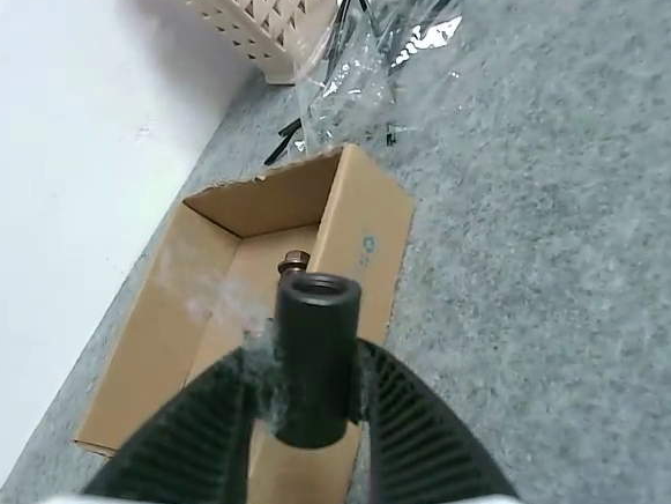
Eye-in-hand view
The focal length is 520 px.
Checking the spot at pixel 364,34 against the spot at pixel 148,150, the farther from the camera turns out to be the spot at pixel 148,150.
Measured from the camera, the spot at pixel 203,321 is 32.2 cm away.
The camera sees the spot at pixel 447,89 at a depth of 27.7 cm.
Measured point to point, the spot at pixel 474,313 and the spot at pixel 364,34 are 20.5 cm apart.
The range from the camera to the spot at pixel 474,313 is 20.0 cm.
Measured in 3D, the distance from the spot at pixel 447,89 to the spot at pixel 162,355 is 21.7 cm.
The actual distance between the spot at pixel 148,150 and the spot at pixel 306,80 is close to 18.1 cm.
